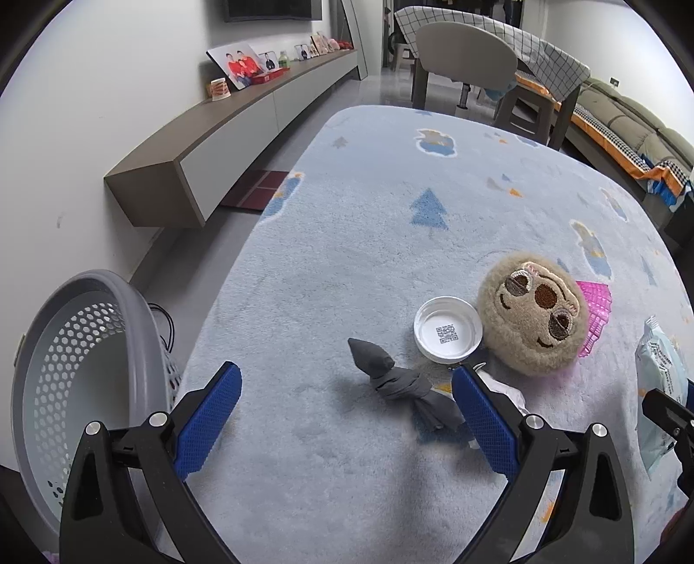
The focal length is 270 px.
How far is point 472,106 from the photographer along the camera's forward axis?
6.197ft

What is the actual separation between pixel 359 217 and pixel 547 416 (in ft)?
0.663

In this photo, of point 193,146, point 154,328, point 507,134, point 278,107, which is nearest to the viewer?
point 154,328

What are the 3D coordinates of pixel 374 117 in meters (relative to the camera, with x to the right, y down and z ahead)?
(0.042, -0.263, 0.344)

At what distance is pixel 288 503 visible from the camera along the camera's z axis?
9.9 centimetres

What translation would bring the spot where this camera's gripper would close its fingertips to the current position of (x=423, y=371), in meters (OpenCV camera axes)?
(0.043, 0.011, 0.009)

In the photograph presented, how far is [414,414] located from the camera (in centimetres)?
12.7

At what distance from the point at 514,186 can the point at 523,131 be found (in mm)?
1308

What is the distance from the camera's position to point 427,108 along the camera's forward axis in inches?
67.34

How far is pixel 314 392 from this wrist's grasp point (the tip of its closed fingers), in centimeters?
2.7

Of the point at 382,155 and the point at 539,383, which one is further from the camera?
the point at 382,155

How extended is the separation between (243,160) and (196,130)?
7.85 inches

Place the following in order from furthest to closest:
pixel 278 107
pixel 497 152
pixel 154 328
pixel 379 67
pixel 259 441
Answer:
pixel 379 67, pixel 278 107, pixel 497 152, pixel 154 328, pixel 259 441

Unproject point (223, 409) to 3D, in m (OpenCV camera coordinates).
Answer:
(-0.050, 0.048, 0.091)

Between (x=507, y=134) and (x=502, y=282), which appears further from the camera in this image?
(x=507, y=134)

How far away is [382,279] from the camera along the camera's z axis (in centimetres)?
17.5

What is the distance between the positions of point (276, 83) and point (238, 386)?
1.103 metres

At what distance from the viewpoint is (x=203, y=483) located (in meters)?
0.100

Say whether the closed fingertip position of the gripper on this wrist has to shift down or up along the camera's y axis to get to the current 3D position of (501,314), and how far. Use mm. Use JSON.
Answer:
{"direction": "up", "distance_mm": 22}

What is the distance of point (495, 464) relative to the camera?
63 mm

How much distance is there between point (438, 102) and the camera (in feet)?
6.212

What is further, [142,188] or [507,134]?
[142,188]

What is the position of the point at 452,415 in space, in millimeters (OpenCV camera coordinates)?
(54, 64, 118)

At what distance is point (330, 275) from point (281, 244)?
0.049 metres

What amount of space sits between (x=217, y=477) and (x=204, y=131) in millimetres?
689

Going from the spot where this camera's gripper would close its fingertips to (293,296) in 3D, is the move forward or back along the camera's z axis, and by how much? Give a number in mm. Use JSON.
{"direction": "forward", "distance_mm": 37}

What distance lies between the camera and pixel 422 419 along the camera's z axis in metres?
0.125
